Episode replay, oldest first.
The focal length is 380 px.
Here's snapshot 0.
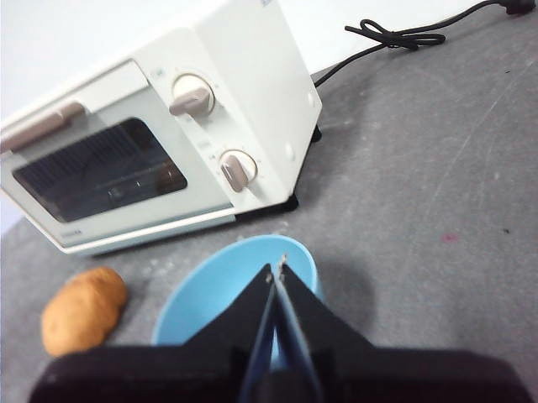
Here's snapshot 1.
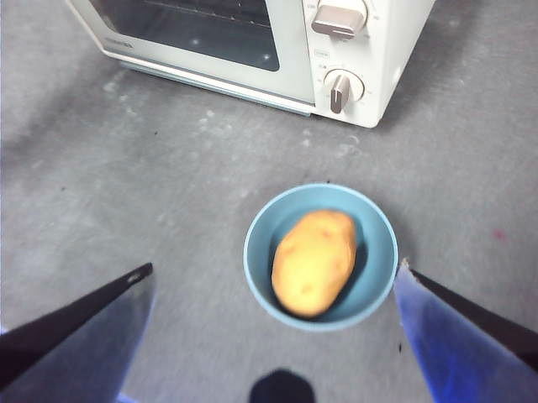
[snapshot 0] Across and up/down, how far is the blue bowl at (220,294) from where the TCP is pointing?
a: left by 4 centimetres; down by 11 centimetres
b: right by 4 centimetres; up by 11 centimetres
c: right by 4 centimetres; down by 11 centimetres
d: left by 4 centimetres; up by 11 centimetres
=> a
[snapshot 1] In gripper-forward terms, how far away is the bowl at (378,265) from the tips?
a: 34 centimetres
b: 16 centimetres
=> b
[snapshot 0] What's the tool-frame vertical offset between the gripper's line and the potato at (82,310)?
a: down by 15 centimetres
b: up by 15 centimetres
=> a
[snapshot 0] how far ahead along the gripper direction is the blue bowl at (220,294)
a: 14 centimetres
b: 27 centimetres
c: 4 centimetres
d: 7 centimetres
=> a
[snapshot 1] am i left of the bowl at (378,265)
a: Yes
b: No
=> a
